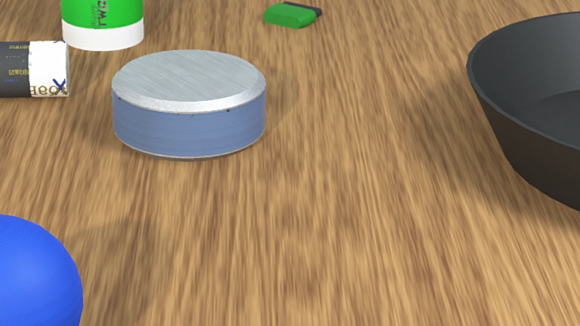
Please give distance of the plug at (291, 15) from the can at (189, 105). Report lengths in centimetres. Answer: 22.5
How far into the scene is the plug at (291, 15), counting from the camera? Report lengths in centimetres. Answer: 86.0
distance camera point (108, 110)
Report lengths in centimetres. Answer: 72.8
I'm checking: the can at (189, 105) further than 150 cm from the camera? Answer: No
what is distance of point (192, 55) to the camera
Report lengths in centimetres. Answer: 71.4
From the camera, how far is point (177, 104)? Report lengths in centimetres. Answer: 65.4
